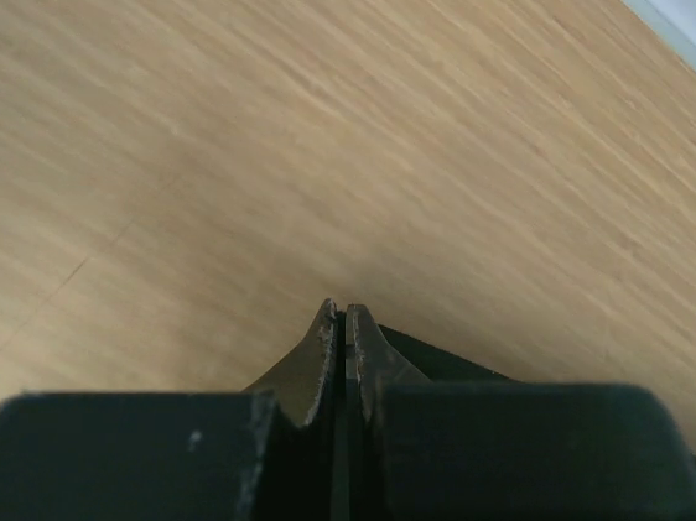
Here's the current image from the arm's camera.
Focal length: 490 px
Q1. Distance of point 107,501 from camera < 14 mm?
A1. No.

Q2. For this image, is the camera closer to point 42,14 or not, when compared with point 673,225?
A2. Yes.

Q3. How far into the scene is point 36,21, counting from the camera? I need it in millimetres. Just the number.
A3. 258

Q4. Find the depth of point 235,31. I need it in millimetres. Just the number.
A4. 288

